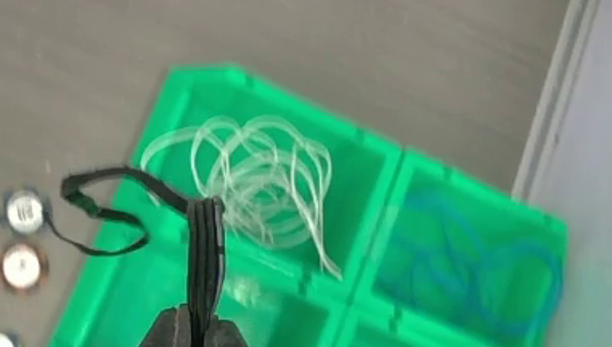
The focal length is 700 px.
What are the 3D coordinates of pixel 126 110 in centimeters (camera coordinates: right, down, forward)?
(-14.6, -5.1, 55.3)

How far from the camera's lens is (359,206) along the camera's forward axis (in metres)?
0.532

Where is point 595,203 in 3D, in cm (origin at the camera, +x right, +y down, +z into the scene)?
(23.8, 2.7, 61.6)

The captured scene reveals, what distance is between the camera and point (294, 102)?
20.12 inches

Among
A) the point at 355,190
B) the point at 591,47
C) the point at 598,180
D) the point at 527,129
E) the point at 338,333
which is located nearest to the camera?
the point at 338,333

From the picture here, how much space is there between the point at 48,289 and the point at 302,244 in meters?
0.200

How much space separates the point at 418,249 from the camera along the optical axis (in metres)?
0.601

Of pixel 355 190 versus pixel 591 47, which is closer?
pixel 355 190

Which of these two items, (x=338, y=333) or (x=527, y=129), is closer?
(x=338, y=333)

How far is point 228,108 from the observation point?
535 mm

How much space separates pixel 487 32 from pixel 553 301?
0.251 meters

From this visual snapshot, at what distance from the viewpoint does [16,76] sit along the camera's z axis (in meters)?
0.532

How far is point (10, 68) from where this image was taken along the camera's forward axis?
0.532 meters

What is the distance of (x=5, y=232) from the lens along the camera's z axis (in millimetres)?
502

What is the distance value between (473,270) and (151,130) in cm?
29.7

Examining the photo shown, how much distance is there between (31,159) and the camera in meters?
0.520

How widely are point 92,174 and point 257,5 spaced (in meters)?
0.206

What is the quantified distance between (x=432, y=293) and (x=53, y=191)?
322 mm

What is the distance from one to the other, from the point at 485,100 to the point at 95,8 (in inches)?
13.79

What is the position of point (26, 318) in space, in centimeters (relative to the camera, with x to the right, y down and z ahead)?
(-21.1, 10.9, 49.3)

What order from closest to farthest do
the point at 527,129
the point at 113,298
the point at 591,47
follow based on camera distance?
the point at 113,298 → the point at 527,129 → the point at 591,47

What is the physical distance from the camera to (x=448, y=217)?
1.926ft
